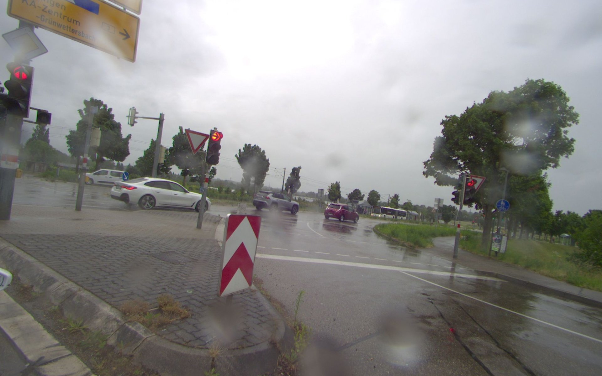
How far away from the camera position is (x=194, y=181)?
202ft

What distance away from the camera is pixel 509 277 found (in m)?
10.2

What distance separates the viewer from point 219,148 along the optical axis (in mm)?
10460

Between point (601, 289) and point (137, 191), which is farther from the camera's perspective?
point (137, 191)

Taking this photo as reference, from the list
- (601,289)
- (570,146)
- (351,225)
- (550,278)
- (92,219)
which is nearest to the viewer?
(92,219)

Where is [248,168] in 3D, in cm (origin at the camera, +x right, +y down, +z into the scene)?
(-875, -446, 5046)

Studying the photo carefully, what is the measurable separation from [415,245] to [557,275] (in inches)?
227

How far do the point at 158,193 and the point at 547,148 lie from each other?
20.4 meters

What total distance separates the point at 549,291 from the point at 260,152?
45217mm

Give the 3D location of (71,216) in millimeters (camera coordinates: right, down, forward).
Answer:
(-6792, 565, 9081)

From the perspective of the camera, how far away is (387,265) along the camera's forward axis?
935 centimetres

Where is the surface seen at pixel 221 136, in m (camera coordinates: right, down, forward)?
(-2.74, -1.94, 10.45)

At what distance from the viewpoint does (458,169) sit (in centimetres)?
1983

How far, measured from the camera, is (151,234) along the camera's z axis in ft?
26.7

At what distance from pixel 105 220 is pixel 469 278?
431 inches

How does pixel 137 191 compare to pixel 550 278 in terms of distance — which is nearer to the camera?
pixel 550 278

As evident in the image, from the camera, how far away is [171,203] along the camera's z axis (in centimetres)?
1484

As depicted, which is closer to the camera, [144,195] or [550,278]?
[550,278]

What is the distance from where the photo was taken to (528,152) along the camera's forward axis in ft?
53.7

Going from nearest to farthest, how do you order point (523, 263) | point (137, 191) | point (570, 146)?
point (137, 191)
point (523, 263)
point (570, 146)

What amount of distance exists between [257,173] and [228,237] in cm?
4290

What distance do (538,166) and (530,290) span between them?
996 centimetres

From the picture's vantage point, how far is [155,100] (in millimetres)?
9512
